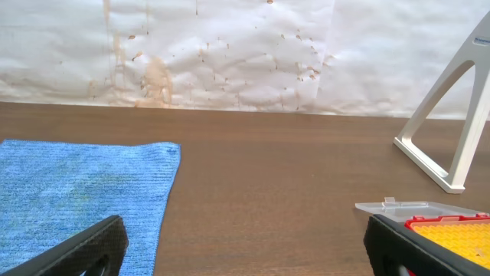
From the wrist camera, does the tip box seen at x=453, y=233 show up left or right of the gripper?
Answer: Right.
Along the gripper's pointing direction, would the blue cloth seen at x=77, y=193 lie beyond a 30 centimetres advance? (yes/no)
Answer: No.
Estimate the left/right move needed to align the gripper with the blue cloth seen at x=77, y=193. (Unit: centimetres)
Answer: Left: 22.3 centimetres.
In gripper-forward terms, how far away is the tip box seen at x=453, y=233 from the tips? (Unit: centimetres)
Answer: Around 13.0 centimetres.
